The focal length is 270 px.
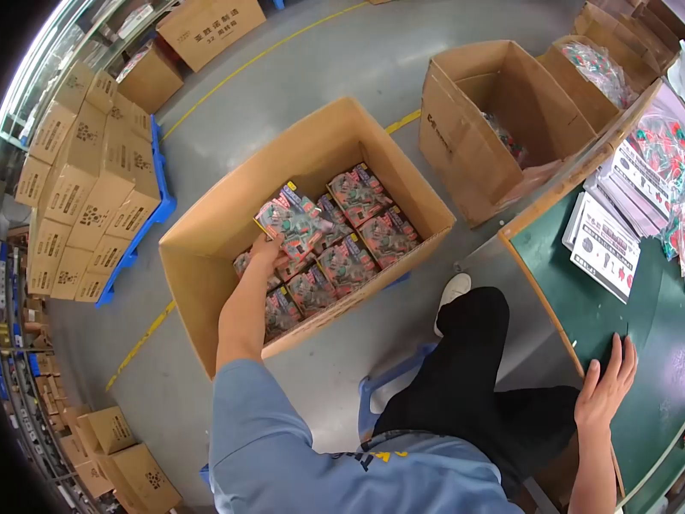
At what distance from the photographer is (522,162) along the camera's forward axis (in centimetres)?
83.8

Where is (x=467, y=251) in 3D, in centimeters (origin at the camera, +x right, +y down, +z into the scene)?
(55.0, -2.4, 107.9)

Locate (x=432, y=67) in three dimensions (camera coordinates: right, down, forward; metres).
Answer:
(0.245, -0.570, 0.605)

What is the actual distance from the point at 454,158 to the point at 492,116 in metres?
0.442

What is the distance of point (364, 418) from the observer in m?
0.733

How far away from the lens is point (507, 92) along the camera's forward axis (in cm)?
78.8

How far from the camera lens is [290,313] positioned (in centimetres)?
83.8

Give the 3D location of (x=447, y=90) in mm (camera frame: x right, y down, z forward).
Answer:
(282, -479, 598)

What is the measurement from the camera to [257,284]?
0.520 meters

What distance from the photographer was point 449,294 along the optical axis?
998 mm

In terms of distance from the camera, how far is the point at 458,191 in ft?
3.045

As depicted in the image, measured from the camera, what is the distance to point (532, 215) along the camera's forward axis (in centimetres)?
24.5

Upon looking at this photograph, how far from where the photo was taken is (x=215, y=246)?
679 mm
